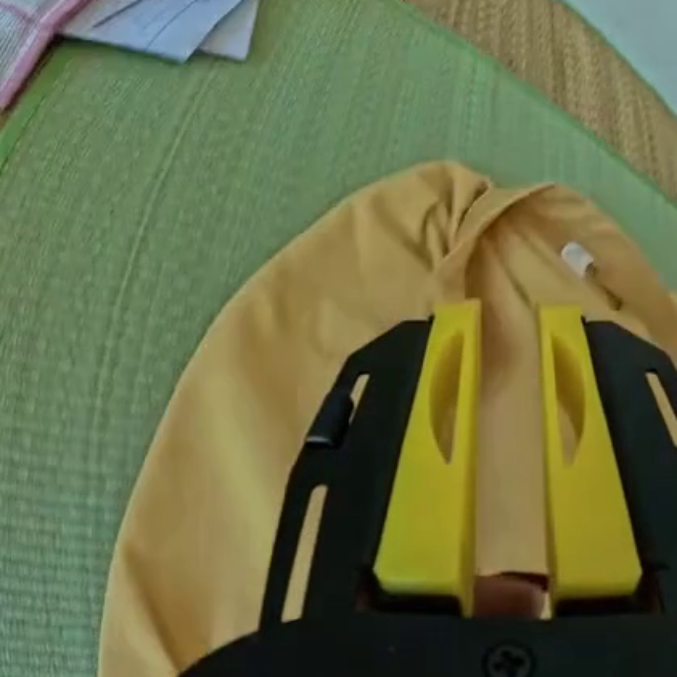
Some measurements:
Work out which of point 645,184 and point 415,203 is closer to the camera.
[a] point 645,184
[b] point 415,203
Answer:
b
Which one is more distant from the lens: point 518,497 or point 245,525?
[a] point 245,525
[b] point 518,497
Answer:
b
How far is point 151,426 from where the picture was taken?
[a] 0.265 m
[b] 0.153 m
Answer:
a
